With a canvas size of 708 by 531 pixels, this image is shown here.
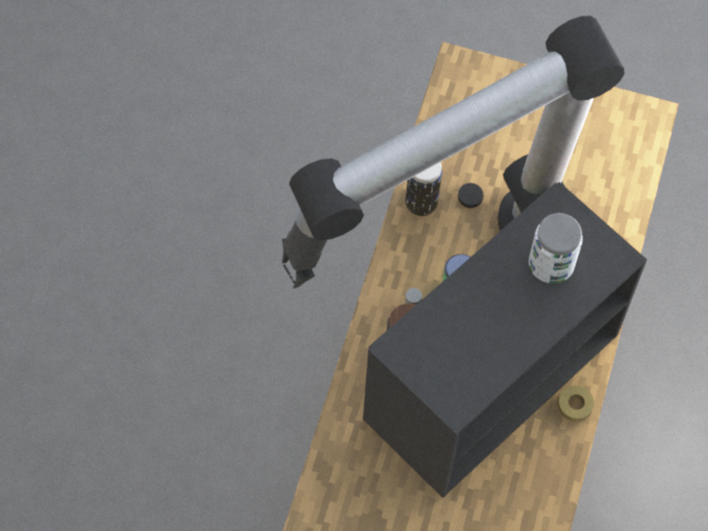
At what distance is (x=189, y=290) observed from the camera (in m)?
4.338

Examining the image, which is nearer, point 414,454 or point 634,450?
point 414,454

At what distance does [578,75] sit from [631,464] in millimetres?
1344

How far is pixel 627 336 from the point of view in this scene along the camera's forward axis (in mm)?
4313

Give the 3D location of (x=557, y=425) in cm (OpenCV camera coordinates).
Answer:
(38.9, 30.7, 349.5)

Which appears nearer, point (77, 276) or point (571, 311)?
point (571, 311)

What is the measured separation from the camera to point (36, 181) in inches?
175.39

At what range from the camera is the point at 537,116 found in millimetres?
3793

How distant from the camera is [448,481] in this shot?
10.986ft

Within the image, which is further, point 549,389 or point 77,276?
point 77,276

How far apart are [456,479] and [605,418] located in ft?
2.892

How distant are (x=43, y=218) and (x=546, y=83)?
1682 millimetres

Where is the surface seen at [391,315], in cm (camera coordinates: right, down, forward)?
(7.1, 9.5, 347.1)

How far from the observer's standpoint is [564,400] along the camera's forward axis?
349.8cm

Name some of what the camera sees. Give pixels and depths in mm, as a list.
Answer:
- jar (424, 191): 3583 mm
- cylinder (413, 296): 3569 mm

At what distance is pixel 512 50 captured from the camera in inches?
183.15

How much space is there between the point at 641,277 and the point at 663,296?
0.223 feet

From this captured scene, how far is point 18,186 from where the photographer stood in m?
4.448
